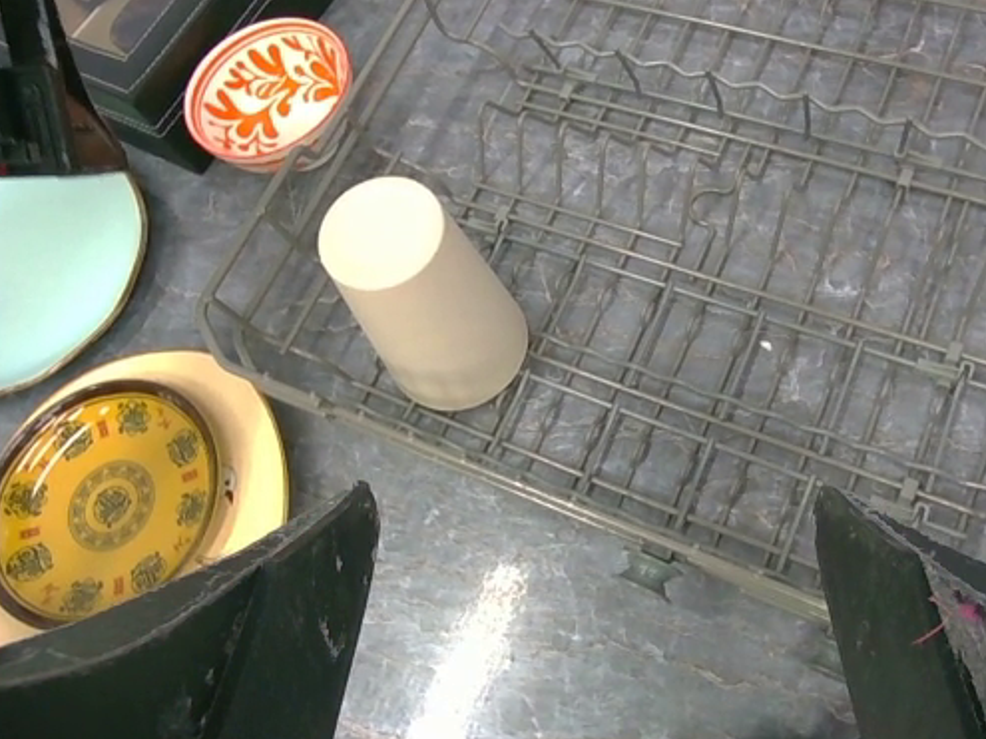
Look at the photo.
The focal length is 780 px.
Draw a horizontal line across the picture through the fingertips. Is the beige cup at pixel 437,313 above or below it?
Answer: The beige cup at pixel 437,313 appears above the fingertips in the picture.
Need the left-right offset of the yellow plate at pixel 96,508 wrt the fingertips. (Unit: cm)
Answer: Approximately 30.4 cm to the left.
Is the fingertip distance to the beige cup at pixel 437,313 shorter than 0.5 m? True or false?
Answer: true
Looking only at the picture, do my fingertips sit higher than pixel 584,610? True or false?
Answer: True.
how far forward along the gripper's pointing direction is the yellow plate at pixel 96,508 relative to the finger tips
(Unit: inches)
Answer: About 6.9 in.
